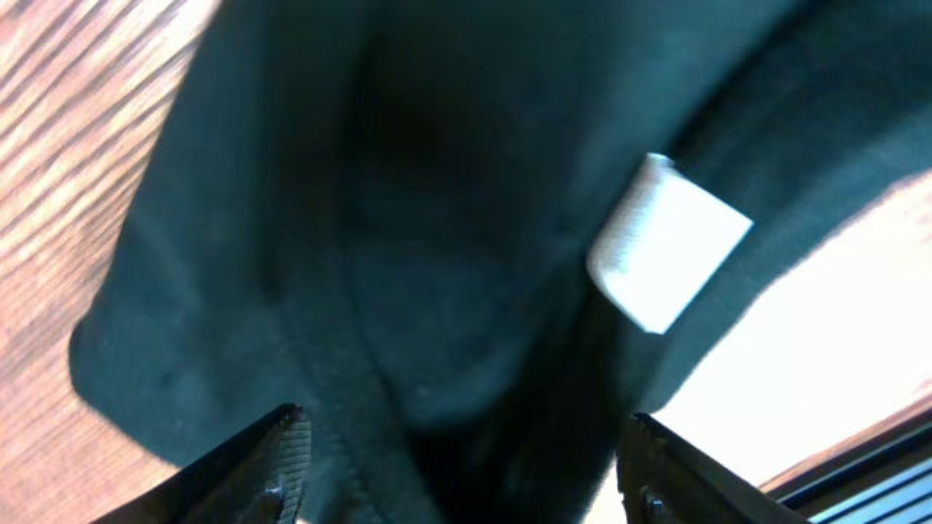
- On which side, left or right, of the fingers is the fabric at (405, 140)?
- Left
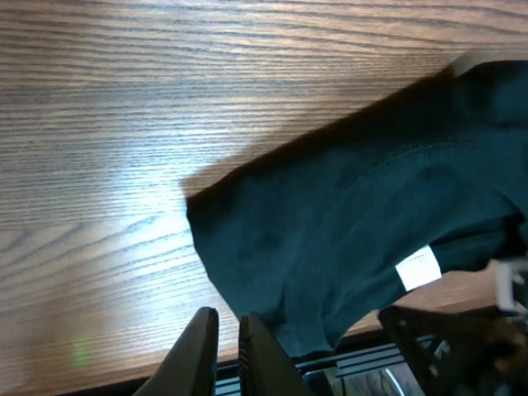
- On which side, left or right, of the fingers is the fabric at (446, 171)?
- Right
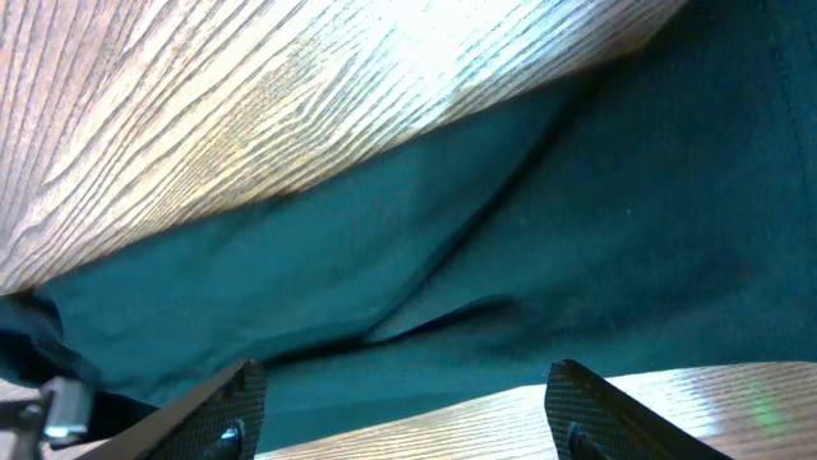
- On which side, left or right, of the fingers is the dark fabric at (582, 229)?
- Right
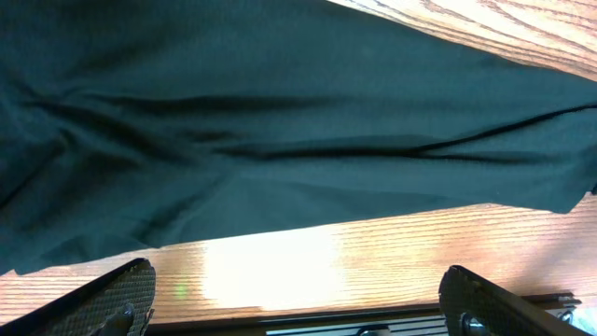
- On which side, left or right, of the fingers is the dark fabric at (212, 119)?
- Left
